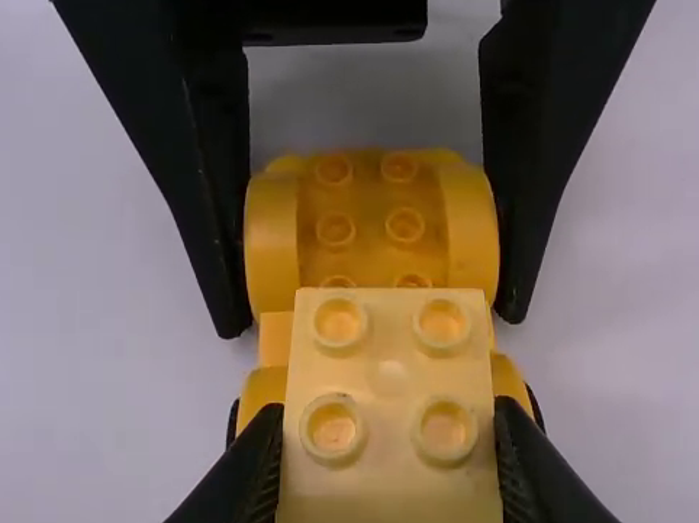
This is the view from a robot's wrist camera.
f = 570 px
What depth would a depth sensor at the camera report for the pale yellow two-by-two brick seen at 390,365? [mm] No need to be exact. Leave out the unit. 89
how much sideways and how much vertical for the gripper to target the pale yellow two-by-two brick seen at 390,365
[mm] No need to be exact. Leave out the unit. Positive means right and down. [0, -14]
